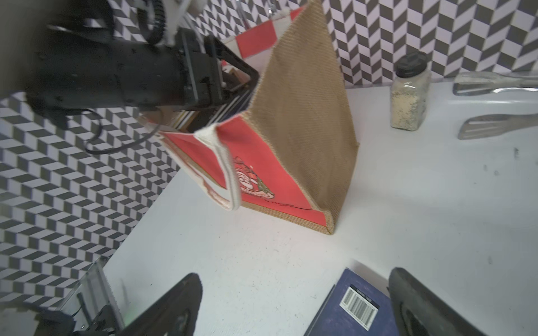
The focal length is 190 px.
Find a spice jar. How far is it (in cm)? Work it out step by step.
Position in the image: (411, 95)
Edges: (391, 87), (427, 92)
Span in the image = sqrt((427 - 391)^2 + (92 - 87)^2) = 36 px
Actual span: about 5.7 cm
Distance from the camera = focal length * actual span / span in the image = 190 * 5.7 / 36 = 30.1 cm
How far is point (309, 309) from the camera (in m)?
0.266
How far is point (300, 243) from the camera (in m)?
0.325
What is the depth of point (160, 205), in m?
0.577
